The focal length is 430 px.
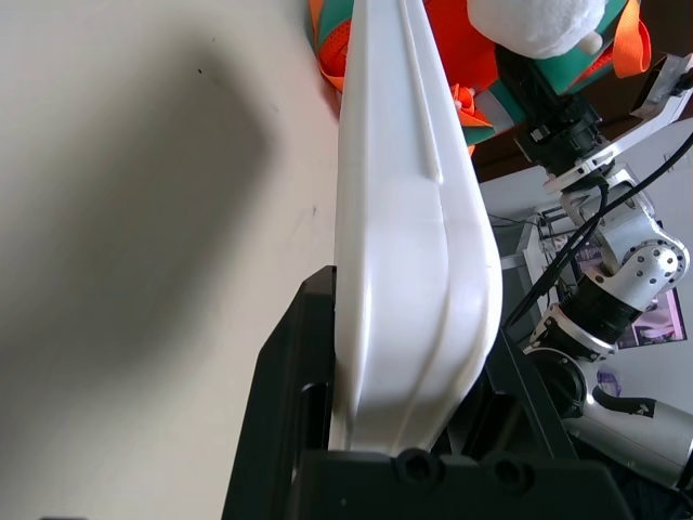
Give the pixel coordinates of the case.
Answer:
(401,217)

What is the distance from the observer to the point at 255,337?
24.3cm

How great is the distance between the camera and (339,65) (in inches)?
14.67
